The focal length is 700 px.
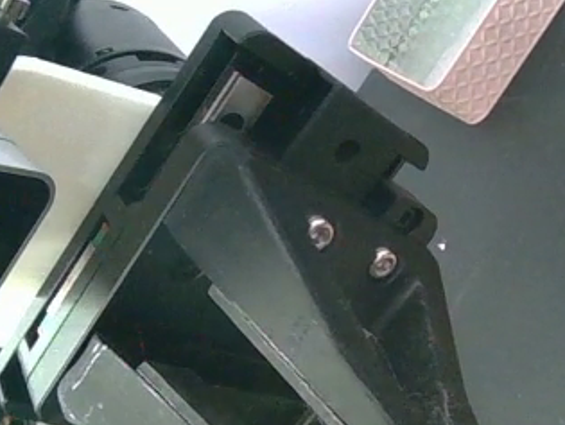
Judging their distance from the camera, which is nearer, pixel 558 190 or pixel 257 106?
pixel 257 106

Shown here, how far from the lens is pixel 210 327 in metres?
0.153

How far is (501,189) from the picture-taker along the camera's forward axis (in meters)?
0.475

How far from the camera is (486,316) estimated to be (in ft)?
1.426

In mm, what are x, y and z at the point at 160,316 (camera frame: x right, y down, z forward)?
(-25, 21, 146)

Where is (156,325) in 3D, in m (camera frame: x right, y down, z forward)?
(-0.025, 0.023, 0.147)

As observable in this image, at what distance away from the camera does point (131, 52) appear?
0.675 feet

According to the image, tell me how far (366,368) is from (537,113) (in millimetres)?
410

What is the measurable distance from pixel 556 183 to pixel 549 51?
0.115m

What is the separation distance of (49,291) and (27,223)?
0.095ft

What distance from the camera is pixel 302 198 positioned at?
134 mm

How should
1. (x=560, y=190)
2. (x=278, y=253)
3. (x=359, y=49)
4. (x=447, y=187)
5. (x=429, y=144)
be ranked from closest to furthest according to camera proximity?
(x=278, y=253) < (x=560, y=190) < (x=447, y=187) < (x=429, y=144) < (x=359, y=49)

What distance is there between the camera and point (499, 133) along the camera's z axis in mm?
501

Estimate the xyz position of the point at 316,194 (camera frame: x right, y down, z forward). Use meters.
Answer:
(0.007, -0.003, 0.139)

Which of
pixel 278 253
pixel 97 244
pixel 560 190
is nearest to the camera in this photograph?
pixel 278 253

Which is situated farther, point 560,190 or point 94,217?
point 560,190

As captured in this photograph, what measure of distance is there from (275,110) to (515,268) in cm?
32.1

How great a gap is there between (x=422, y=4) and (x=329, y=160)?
1.753 ft

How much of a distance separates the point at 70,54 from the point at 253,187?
105 millimetres

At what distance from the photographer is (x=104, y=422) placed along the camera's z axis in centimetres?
13.6

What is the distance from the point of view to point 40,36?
19.9cm

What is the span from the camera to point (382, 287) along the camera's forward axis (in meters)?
0.150

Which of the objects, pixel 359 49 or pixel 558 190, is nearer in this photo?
pixel 558 190
